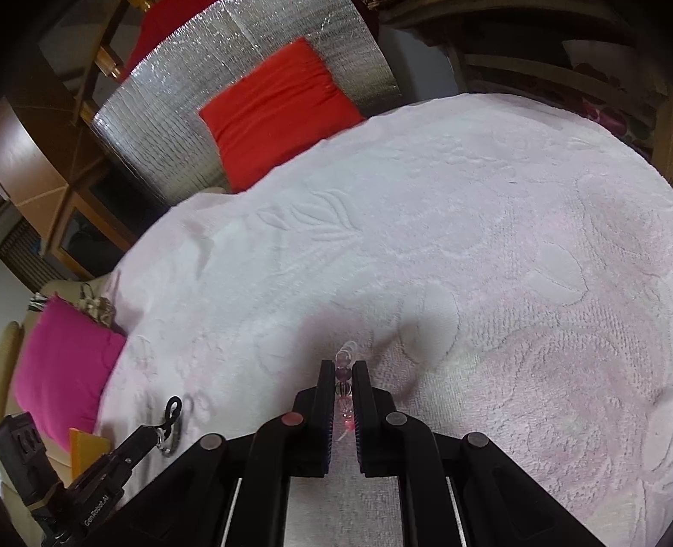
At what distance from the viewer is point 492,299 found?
0.145 metres

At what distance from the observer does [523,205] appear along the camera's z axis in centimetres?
17.4

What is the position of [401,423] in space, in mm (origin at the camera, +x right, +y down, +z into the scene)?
(19, 43, 66)

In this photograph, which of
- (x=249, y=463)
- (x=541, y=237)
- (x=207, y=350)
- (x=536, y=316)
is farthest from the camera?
(x=207, y=350)

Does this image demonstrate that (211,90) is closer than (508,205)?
No

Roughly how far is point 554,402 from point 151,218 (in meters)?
1.204

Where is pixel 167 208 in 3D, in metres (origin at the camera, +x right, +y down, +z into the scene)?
(-0.711, -0.293, 0.924)

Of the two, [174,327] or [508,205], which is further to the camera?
[174,327]

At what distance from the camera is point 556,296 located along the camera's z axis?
123 millimetres

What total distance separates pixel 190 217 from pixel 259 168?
225 millimetres

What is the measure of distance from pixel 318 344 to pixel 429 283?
0.090 m

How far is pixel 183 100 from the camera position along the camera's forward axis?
0.641 meters

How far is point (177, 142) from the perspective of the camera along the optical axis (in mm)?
749

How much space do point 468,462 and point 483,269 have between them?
14.1 centimetres

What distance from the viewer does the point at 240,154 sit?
64.1cm

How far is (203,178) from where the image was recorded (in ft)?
2.904

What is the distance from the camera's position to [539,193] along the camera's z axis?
172mm

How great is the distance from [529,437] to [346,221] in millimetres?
239

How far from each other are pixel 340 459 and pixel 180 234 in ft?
1.744

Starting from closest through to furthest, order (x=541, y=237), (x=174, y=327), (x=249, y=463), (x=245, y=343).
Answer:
(x=249, y=463), (x=541, y=237), (x=245, y=343), (x=174, y=327)

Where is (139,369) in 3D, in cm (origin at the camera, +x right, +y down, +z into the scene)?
(-32.4, 14.6, 32.0)

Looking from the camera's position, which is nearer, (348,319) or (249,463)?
(249,463)

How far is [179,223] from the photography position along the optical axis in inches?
20.15
